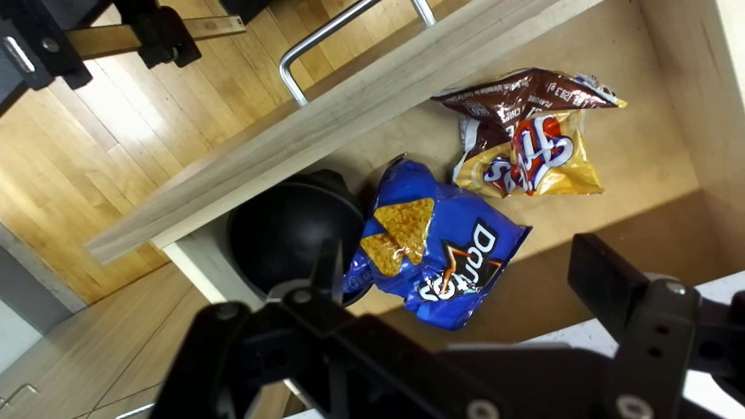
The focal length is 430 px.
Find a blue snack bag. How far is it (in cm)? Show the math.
Pixel: (440, 242)
Edge pixels: (366, 221), (501, 272)
Span in the image = sqrt((501 - 366)^2 + (272 - 221)^2) = 144 px
True span: about 9.9 cm
Depth = focal length * true span / span in the image = 430 * 9.9 / 144 = 29.6 cm
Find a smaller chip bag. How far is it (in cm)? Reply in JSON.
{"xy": [521, 111], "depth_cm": 26.1}
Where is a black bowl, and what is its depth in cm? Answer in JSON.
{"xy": [306, 211], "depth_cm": 34.0}
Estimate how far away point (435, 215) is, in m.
0.28
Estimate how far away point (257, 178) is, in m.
0.26
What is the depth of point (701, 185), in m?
0.32
